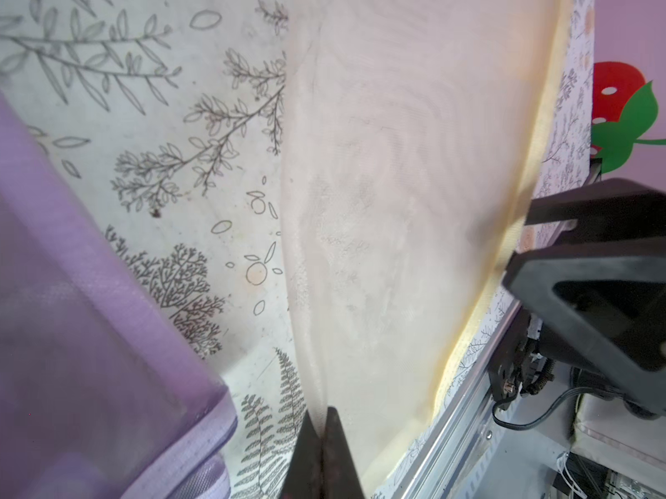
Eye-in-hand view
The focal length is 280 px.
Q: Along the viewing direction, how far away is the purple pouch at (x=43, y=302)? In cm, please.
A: 7.4 cm.
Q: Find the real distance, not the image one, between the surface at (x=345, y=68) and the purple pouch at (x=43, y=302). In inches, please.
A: 5.1 in.
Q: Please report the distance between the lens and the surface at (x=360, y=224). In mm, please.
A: 138 mm.
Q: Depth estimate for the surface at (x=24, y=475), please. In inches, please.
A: 2.9 in.
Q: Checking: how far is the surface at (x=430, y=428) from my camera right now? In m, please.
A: 0.220 m.
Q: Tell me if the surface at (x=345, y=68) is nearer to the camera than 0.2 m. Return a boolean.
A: True
